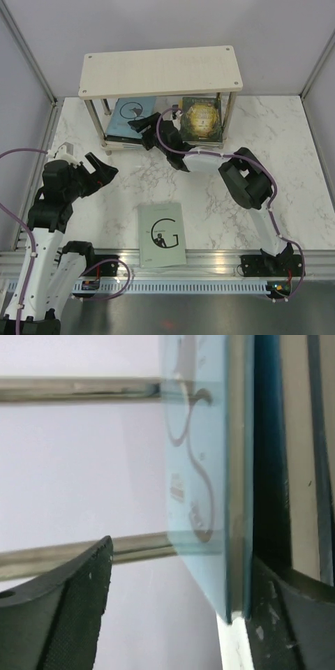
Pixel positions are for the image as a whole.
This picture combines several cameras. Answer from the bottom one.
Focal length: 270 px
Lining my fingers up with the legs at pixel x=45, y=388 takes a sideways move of 12 centimeters to the left.
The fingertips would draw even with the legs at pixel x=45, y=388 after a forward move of 16 centimeters.
